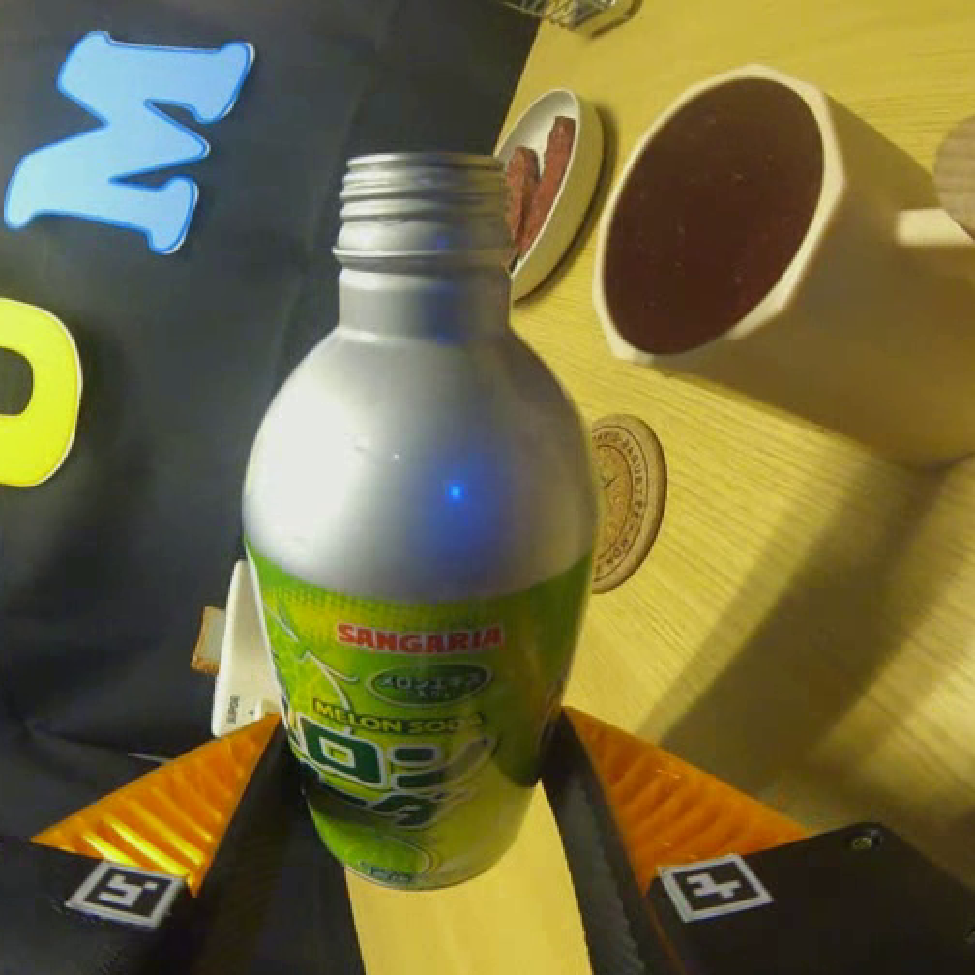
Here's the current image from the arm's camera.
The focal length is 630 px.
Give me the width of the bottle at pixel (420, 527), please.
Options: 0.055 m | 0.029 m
0.055 m
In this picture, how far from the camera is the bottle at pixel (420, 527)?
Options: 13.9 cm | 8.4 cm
8.4 cm
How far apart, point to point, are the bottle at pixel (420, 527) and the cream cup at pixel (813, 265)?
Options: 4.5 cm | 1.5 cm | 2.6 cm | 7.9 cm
7.9 cm
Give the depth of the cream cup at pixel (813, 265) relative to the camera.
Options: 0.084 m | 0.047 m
0.084 m
